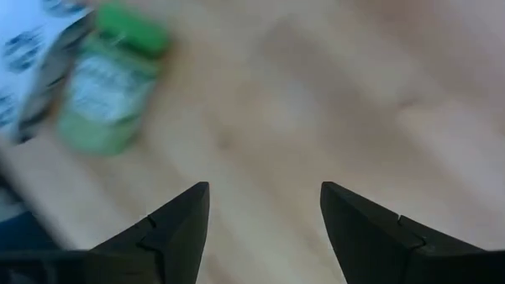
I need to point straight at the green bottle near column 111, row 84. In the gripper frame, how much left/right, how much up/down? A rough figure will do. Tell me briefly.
Shift 10cm to the left and 4cm up.
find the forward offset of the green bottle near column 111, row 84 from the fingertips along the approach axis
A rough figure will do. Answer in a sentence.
The fingertips would come level with the green bottle near column 111, row 84 after a forward move of 8cm.
